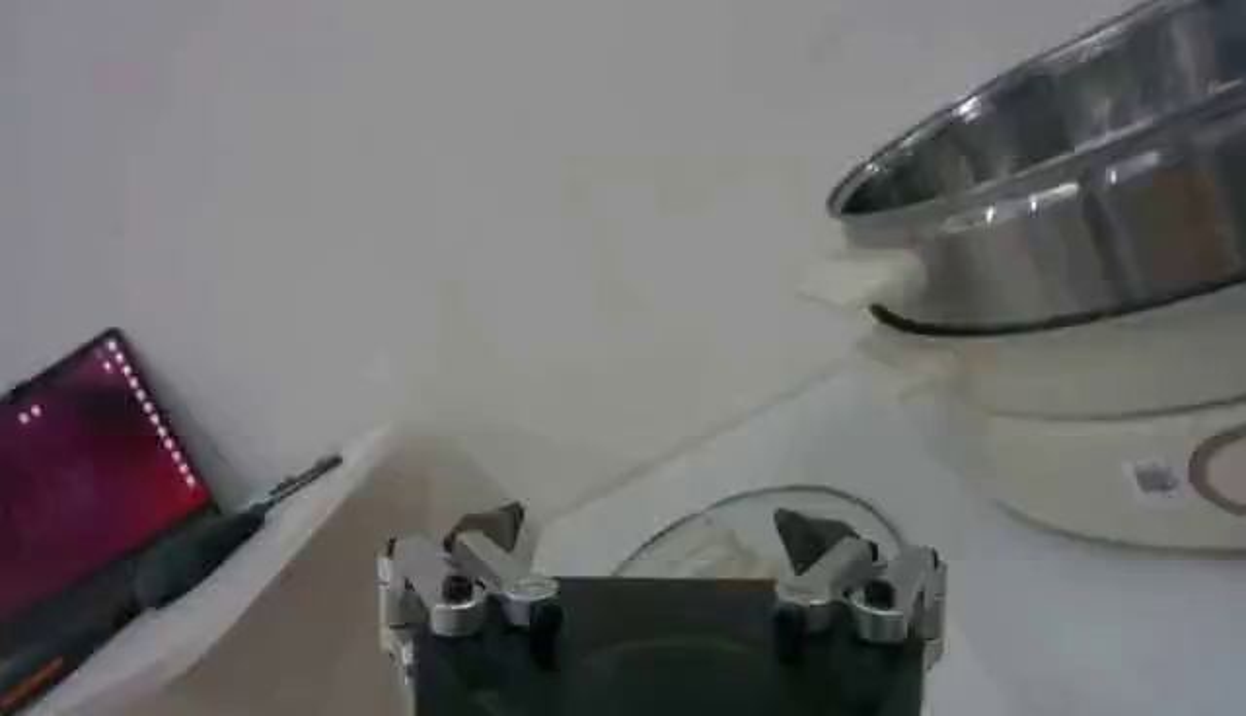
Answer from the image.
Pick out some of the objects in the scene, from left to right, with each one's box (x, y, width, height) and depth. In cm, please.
- laptop: [0, 329, 216, 387], 73.7 cm
- black screwdriver: [134, 453, 209, 156], 51.9 cm
- silver metal pot: [829, 0, 417, 335], 24.9 cm
- white electric cooker base: [905, 395, 341, 158], 30.0 cm

